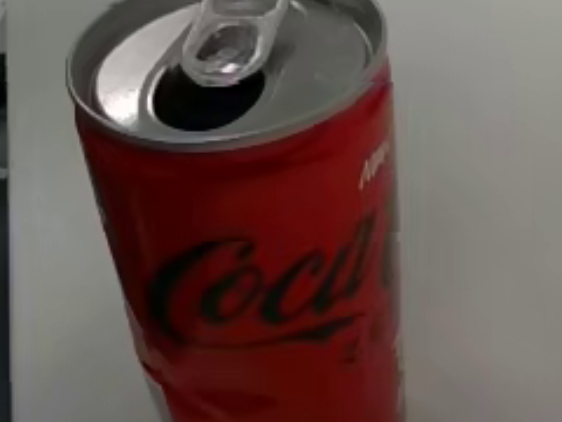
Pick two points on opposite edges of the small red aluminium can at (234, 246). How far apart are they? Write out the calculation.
True size ~ 4.8 cm
Edge pixels: (113, 261), (397, 228)
Apparent size = sqrt((397 - 113)**2 + (261 - 228)**2) = 286 px
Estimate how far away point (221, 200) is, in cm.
13.5
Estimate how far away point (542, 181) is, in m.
0.266
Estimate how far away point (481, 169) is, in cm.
27.2
